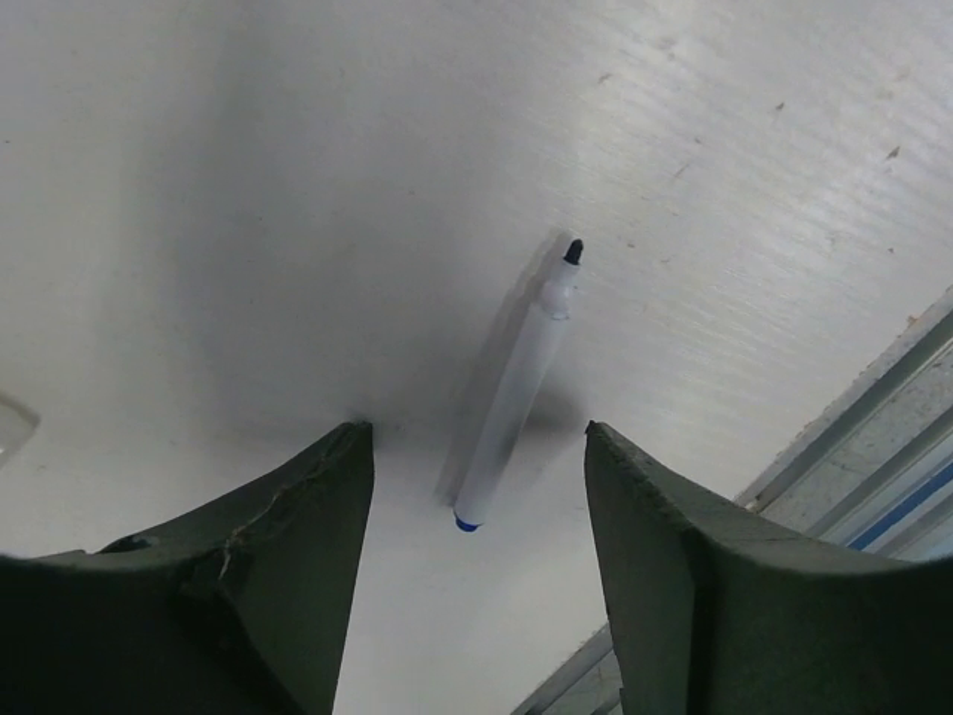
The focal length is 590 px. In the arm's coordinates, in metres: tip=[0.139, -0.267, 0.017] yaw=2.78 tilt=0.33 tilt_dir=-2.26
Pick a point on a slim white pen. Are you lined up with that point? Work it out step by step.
Slim white pen: pixel (544, 326)
Where the gripper would land: (476, 427)
Offset right in the image ≈ 0.016 m
Offset up in the image ≈ 0.029 m
Image right, in the arm's axes = (cos(yaw), sin(yaw)) = (cos(2.78), sin(2.78)) = (-0.935, 0.354)
Image up, in the arm's axes = (-sin(yaw), cos(yaw)) = (-0.354, -0.935)
Move = offset right * image right + offset up * image up = 0.016 * (-0.935, 0.354) + 0.029 * (-0.354, -0.935) = (-0.025, -0.021) m
Target = tip + move = (0.139, -0.267) + (-0.025, -0.021) = (0.114, -0.288) m
Distance to move = sqrt((-0.025)^2 + (-0.021)^2) = 0.033 m
Lined up (within 0.02 m)? 0.033 >= 0.02, so no
